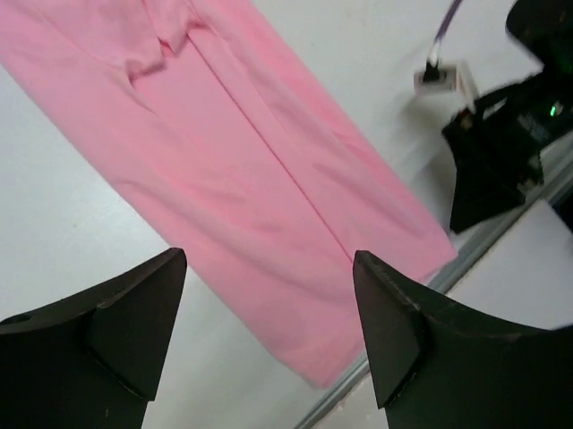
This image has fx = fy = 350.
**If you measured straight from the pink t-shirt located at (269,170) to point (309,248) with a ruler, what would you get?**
9.4 centimeters

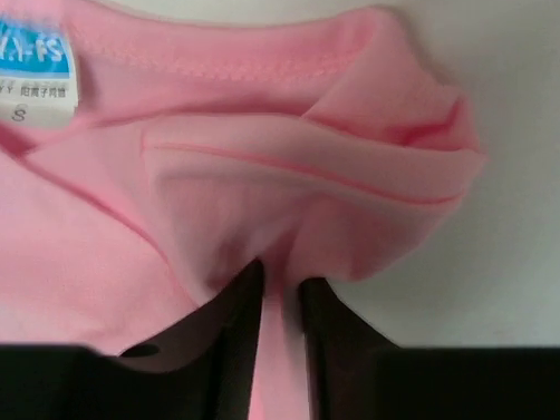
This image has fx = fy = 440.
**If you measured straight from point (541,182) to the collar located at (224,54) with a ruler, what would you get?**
8.5 centimeters

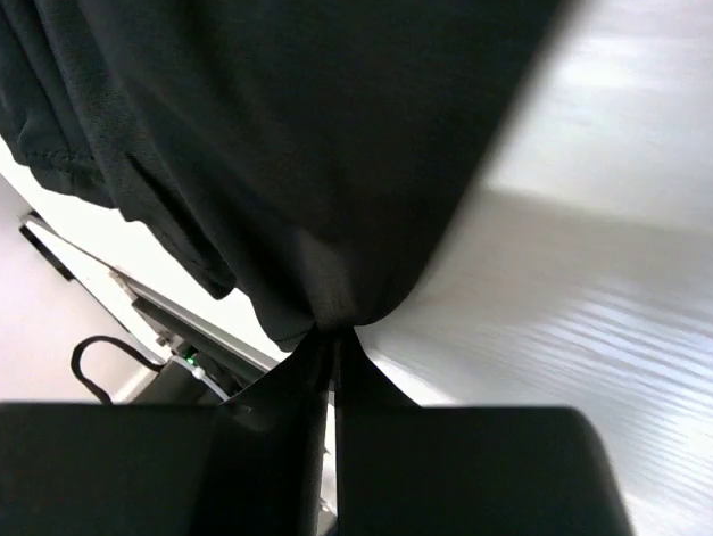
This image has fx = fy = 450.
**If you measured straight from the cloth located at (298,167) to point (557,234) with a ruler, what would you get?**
5.7 centimeters

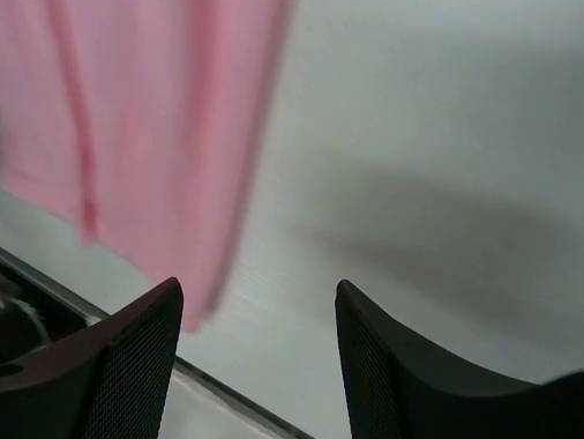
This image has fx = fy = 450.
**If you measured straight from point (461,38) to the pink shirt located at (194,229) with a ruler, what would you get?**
17.5 centimeters

